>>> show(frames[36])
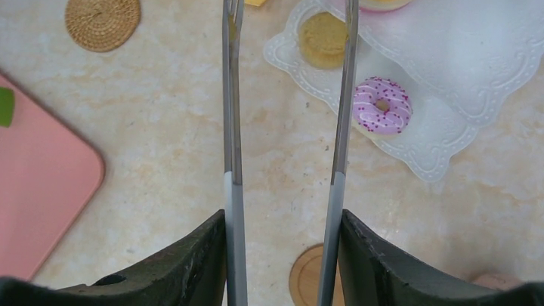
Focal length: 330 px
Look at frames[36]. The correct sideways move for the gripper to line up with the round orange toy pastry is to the right.
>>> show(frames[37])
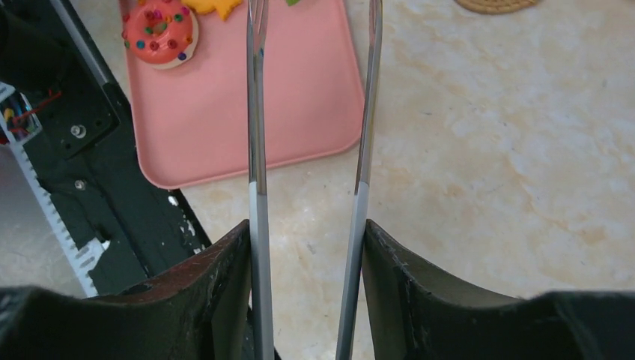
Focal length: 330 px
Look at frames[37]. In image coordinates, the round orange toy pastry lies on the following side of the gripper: left.
